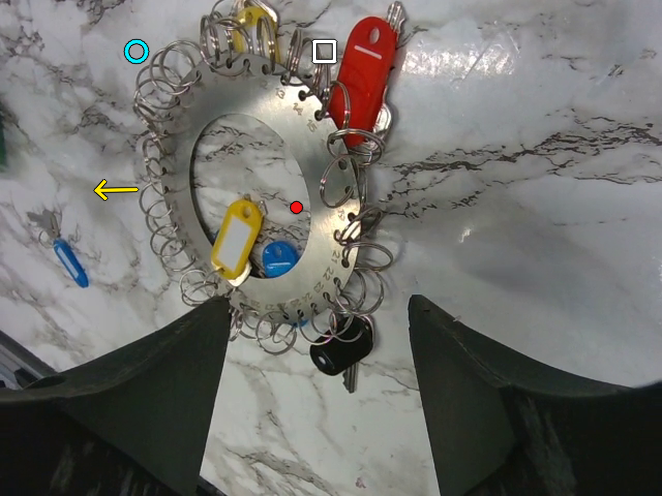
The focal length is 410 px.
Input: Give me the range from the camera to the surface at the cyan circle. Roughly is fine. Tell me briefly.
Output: Roughly 226 millimetres from the viewpoint.
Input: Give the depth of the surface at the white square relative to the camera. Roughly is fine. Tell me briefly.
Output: Around 166 millimetres.
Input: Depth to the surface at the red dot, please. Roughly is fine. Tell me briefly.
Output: 202 millimetres or so.
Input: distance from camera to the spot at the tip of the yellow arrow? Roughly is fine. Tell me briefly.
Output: About 298 millimetres.
